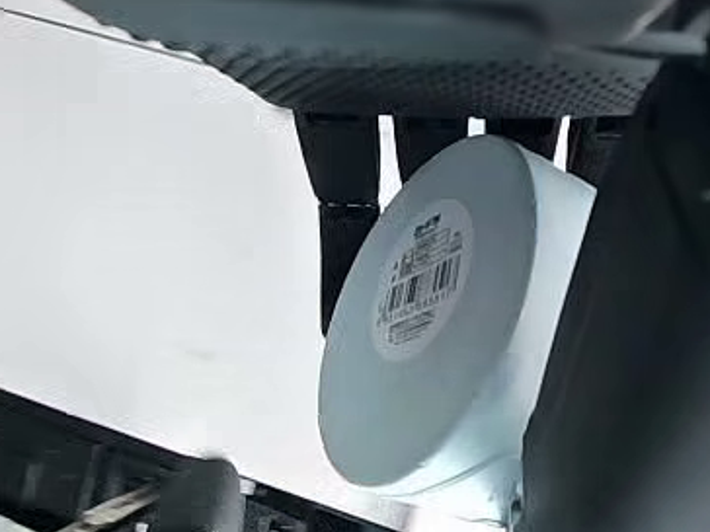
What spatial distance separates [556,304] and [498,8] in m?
0.043

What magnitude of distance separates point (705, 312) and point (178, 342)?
2.325 feet

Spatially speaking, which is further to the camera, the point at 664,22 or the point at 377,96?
the point at 377,96

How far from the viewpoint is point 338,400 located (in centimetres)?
11.6

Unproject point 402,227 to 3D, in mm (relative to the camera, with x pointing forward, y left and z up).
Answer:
(120, -10, 8)

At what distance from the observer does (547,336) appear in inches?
3.06

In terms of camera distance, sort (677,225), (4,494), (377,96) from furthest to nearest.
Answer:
(4,494) → (377,96) → (677,225)

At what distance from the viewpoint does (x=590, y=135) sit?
0.402 ft

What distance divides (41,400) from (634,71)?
0.819 m

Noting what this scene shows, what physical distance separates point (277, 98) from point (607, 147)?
2.75 inches

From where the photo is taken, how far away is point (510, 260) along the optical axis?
0.084m

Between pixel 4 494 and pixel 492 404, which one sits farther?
pixel 4 494

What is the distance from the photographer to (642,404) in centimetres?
4.6

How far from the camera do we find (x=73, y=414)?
75.3 centimetres

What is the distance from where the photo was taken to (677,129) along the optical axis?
0.145 feet

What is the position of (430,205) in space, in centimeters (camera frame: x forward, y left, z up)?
(11.4, -1.5, 1.2)

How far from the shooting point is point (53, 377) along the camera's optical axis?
30.01 inches

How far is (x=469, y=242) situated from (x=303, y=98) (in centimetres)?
3.6

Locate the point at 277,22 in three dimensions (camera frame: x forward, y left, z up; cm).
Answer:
(5.7, 0.7, 2.3)

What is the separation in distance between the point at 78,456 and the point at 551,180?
0.784 meters

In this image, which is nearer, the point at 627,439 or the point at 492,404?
the point at 627,439

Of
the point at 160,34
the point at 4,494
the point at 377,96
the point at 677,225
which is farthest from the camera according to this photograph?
the point at 4,494

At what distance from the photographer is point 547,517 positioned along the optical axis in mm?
60
